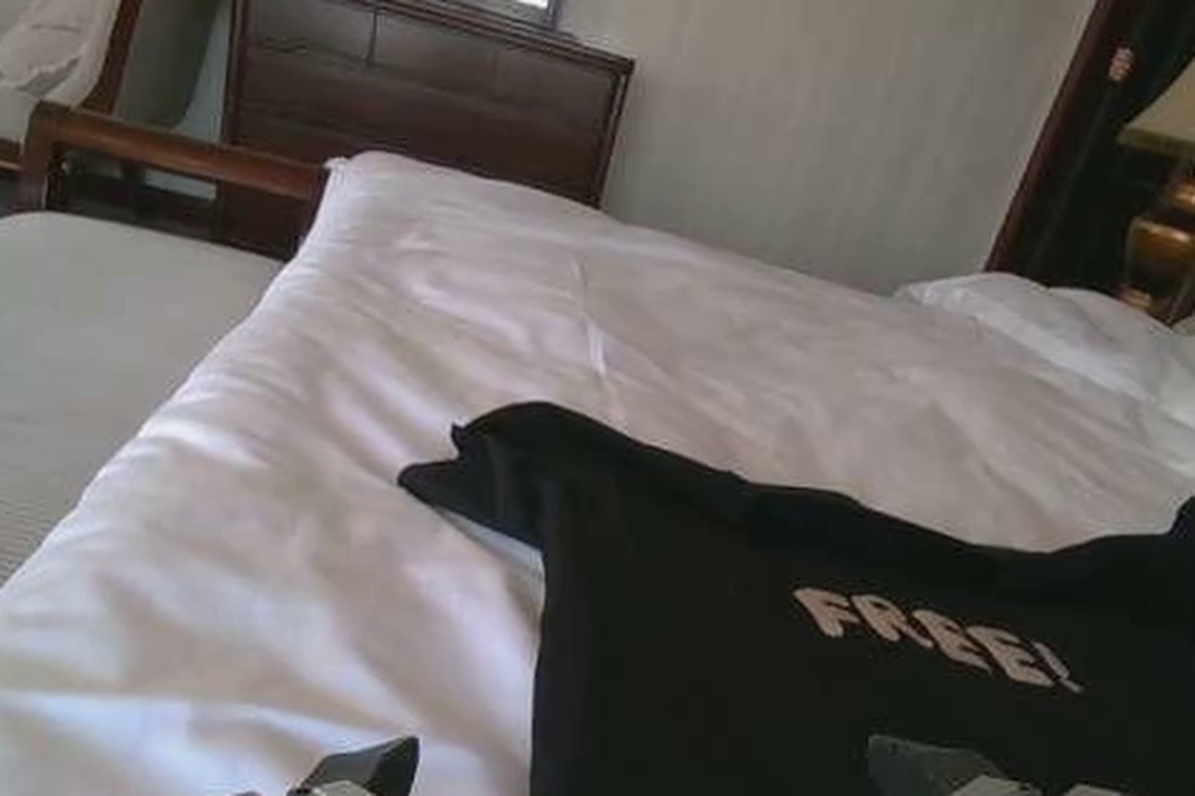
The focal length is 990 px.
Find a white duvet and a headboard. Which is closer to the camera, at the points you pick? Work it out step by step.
White duvet: at (244, 611), depth ~ 41.3 cm
Headboard: at (350, 64), depth ~ 286.4 cm
Comparison: 41.3 < 286.4
Closer: white duvet
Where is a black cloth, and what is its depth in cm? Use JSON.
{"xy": [741, 629], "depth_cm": 48.5}
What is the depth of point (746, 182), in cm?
358.0
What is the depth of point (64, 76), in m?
2.675
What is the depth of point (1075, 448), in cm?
101.8
